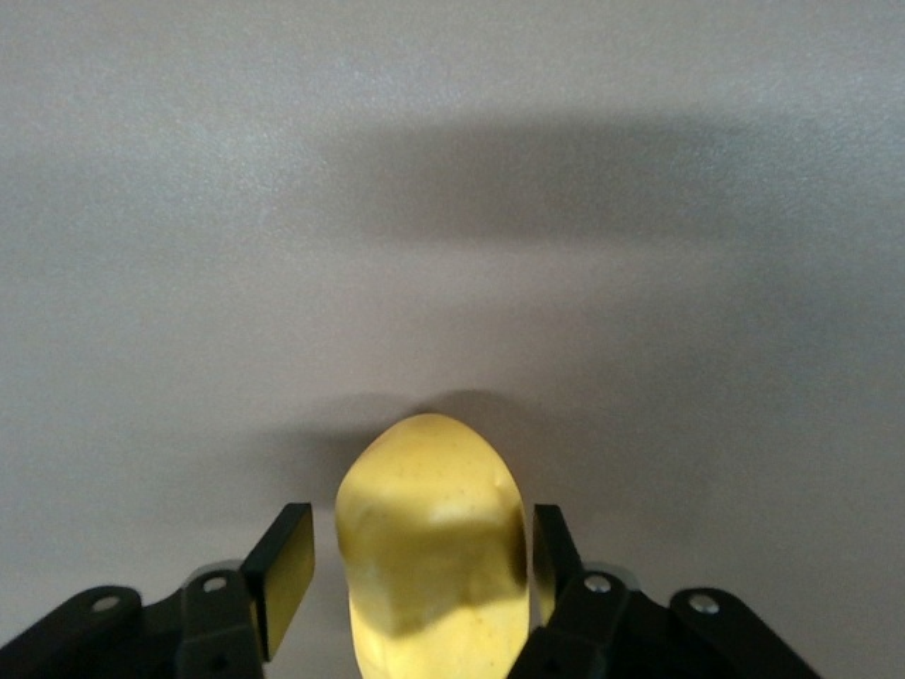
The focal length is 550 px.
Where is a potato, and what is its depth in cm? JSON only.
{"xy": [431, 553], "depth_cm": 13.0}
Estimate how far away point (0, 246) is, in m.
0.152
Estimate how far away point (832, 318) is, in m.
0.145
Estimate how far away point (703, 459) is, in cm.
15.8
